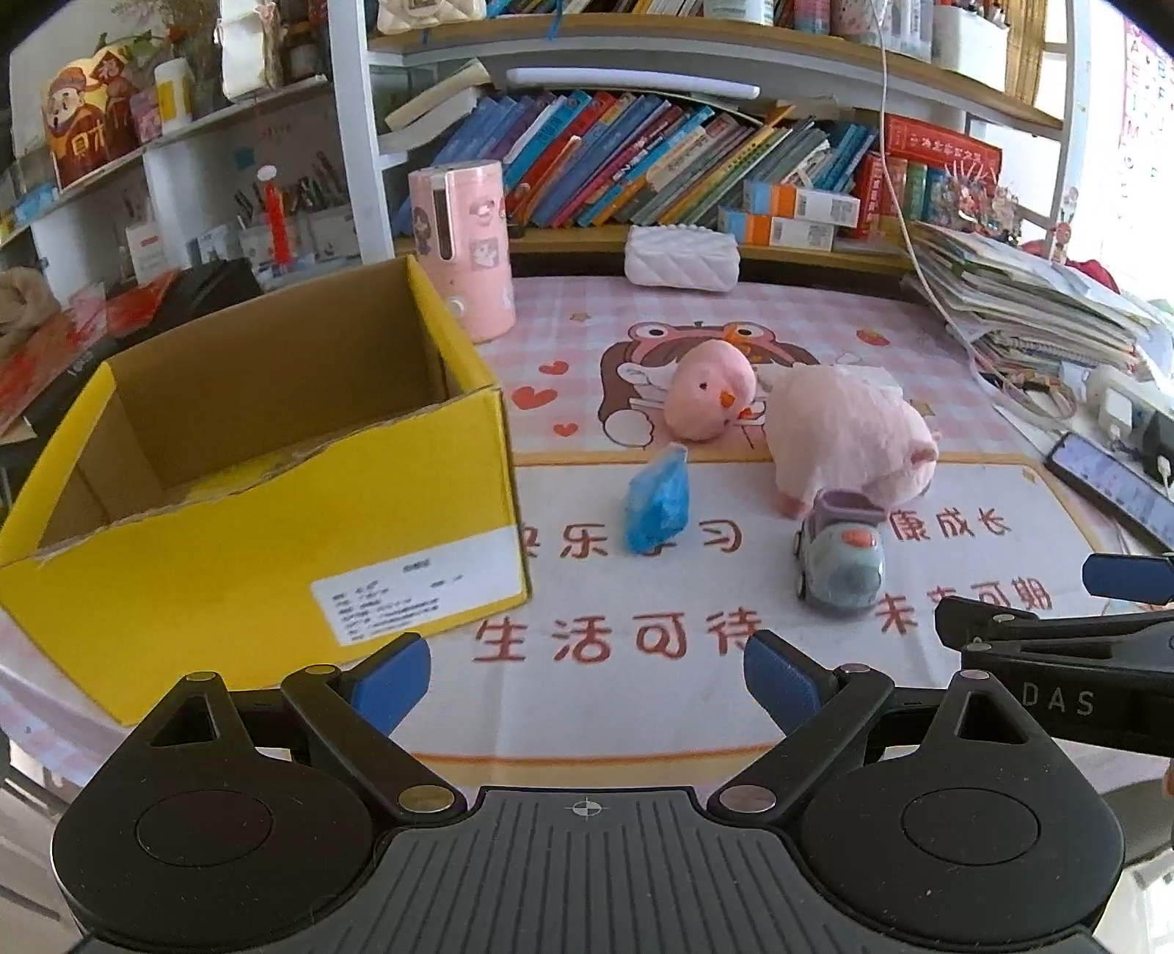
> Measure longest side of the blue wrapped packet at (658,501). A rough figure will do.
Roughly 48 millimeters
> Is the blue wrapped packet at (658,501)'s width bigger than 81 millimeters?
No
> Who is nearer to the camera, the blue wrapped packet at (658,501) or the pink printed tablecloth at (660,705)?
The pink printed tablecloth
> Work out whether the open yellow cardboard box at (250,499) or the larger pink pig plush at (843,438) is the more distant one.
The larger pink pig plush
> Guess how far the grey-blue toy car at (839,558) is from the lens. A rough figure will do.
Roughly 229 millimeters
> Depth of the small pink chick plush at (709,391) from the viewer? A rough figure will do.
Roughly 327 millimeters
